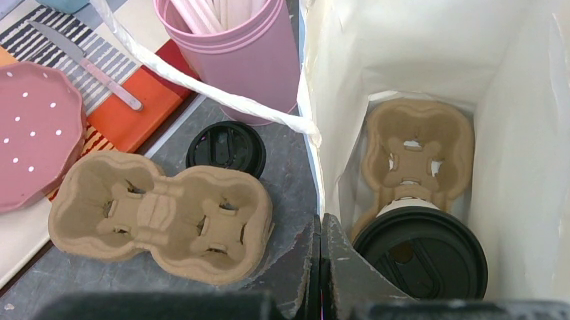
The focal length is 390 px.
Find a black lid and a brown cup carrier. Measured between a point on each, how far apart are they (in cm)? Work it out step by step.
Black lid: pixel (230, 145), depth ≈ 43.1 cm
Brown cup carrier: pixel (201, 220), depth ≈ 40.0 cm
Offset in the image plane ≈ 8.2 cm
Depth offset = 43.1 − 40.0 = 3.1 cm
Total distance = √(offset in the image plane² + depth offset²) = √(8.2² + 3.1²) = 8.8 cm
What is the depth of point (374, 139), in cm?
38.0
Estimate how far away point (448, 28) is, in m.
0.28
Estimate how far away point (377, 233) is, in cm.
24.9
